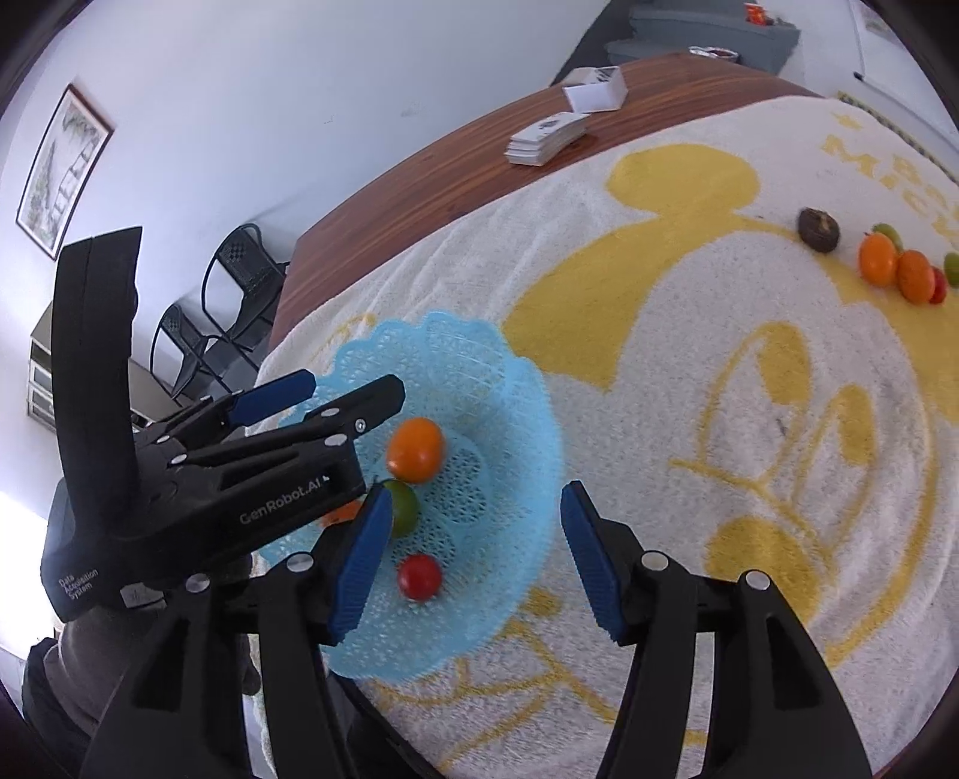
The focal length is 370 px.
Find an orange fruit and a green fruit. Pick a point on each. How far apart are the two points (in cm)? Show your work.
Orange fruit: at (418, 444), depth ≈ 21.4 cm
Green fruit: at (404, 498), depth ≈ 20.2 cm
Offset across the image ≈ 3.1 cm
Depth offset = 21.4 - 20.2 = 1.2 cm
Straight-line distance = √(offset across the image² + depth offset²) = √(3.1² + 1.2²) = 3.3 cm
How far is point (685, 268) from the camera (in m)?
0.22
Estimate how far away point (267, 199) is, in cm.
154.5
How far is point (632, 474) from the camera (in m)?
0.18
